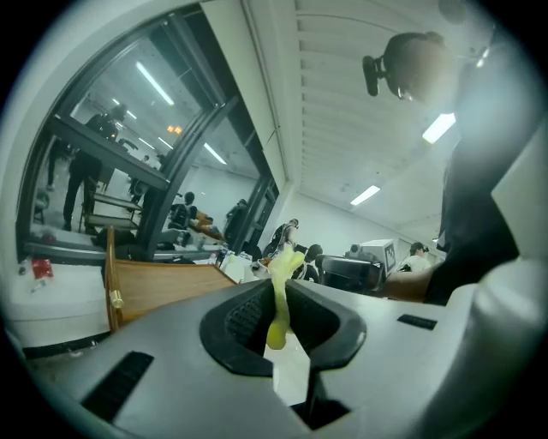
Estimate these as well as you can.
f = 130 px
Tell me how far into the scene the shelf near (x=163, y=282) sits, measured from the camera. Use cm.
Around 43.2 cm
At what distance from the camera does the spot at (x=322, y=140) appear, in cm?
Around 211.9 cm
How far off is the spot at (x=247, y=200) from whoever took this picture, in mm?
Around 2539 mm
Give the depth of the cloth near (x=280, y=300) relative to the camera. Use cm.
Around 9.6 cm
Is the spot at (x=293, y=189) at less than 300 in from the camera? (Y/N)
Y
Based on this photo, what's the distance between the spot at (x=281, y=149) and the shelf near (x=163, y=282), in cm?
Around 259.3 cm
